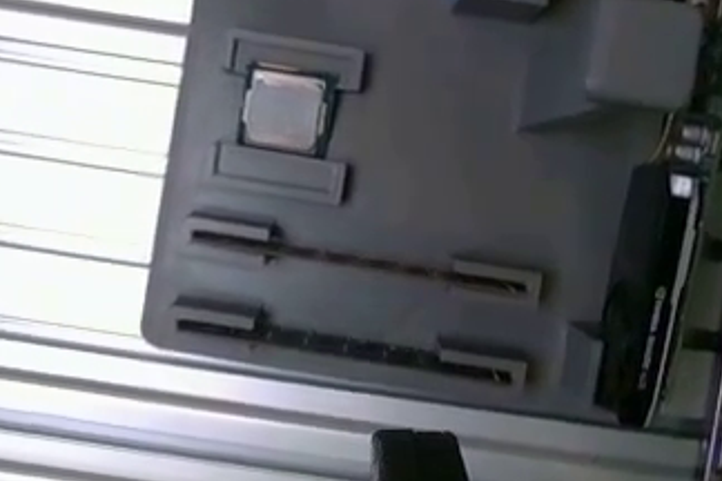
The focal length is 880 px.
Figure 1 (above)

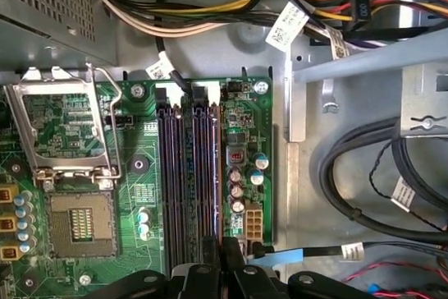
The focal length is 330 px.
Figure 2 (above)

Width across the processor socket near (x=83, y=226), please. approximately 4.0 centimetres
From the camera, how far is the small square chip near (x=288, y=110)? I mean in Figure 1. approximately 36.4 centimetres
